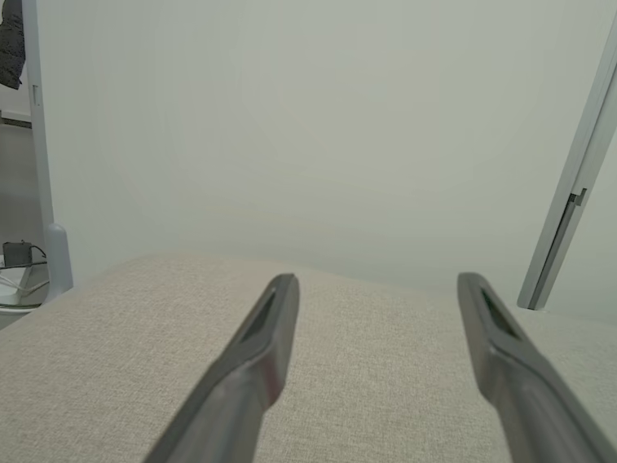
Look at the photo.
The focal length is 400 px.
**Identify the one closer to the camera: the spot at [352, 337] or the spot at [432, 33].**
the spot at [352, 337]

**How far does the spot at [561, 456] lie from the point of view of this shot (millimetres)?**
52 mm

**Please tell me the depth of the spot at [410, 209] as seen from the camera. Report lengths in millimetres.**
708 mm

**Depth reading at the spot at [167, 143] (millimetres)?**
751 mm

